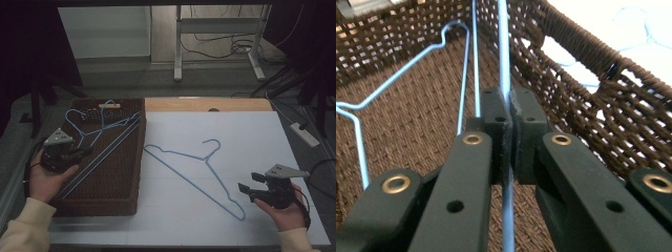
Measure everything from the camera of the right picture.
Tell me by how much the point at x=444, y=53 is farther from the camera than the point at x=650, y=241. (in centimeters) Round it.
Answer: 27
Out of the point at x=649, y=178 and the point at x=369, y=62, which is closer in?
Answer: point at x=649, y=178
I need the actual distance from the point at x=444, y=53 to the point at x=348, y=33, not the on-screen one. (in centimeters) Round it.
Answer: 12
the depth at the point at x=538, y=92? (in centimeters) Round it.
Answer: 29
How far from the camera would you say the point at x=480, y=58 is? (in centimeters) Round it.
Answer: 32
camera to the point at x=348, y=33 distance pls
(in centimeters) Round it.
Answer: 25
